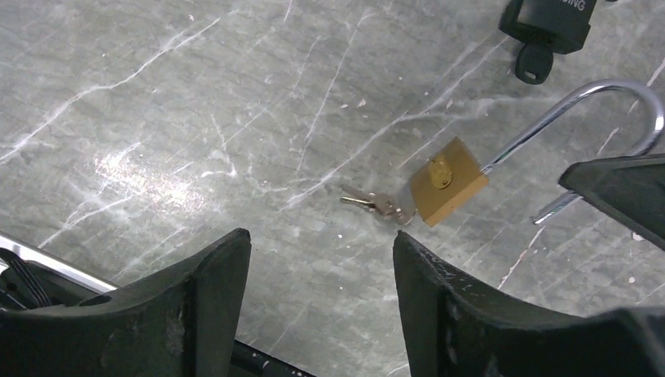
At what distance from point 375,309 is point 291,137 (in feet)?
0.519

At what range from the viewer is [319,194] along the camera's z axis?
26.8 cm

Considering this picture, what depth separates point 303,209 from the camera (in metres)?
0.270

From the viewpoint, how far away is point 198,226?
262mm

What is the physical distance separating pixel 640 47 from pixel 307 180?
28.6 cm

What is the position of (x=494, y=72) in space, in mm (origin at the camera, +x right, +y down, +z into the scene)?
(123, -88, 267)

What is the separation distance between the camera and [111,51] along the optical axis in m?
0.230

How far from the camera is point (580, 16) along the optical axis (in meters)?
0.240

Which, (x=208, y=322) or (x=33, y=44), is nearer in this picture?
(x=208, y=322)

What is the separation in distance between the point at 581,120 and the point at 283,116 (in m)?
0.241

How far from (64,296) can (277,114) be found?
0.199 meters

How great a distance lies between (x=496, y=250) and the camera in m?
0.300

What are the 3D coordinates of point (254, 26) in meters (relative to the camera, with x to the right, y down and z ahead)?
(-0.052, -0.108, 0.238)

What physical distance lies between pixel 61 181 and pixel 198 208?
92mm

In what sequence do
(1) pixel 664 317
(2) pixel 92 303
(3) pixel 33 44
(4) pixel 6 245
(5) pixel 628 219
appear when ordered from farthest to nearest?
(4) pixel 6 245 > (3) pixel 33 44 > (5) pixel 628 219 > (2) pixel 92 303 > (1) pixel 664 317

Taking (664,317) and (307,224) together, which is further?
(307,224)

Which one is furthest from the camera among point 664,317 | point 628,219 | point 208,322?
point 628,219

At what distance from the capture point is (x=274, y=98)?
0.819 ft

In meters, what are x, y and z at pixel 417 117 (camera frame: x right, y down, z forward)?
(0.064, -0.053, 0.266)

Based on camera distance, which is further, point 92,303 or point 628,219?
point 628,219

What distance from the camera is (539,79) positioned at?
25.3 cm

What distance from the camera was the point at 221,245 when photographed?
11.8 centimetres

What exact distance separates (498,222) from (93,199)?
1.021 feet
